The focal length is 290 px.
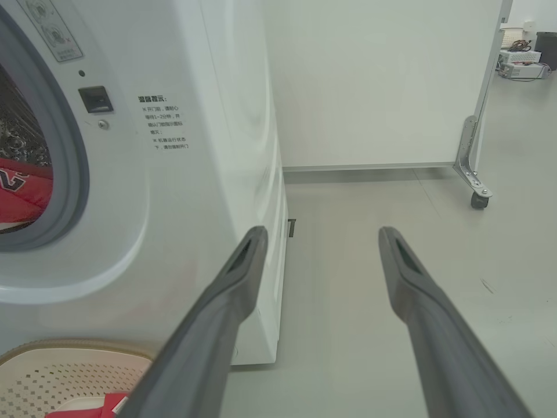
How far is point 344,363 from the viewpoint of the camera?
48.8 centimetres

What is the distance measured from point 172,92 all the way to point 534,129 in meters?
1.644

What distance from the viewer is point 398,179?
3.185ft

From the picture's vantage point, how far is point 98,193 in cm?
31.0

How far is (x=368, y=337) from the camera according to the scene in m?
0.520

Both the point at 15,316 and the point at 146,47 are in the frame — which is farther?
the point at 15,316

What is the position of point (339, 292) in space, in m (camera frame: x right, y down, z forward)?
(0.133, 0.184, 0.614)

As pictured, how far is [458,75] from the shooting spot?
0.743 metres

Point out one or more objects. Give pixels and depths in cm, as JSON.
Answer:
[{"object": "dark bin", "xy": [552, 41], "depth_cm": 202.3}, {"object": "white wheeled partition", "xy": [381, 87], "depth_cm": 78.7}]

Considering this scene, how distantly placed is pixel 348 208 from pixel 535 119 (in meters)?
1.263

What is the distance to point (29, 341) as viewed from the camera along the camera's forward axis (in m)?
0.464

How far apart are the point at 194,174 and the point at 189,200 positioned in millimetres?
31

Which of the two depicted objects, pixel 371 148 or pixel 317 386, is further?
pixel 371 148

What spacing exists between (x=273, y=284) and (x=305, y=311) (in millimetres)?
116

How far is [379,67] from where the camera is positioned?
0.758 metres

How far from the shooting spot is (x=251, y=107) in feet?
1.336

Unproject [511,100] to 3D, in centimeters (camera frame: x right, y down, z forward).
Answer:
(143.6, -67.5, 157.8)
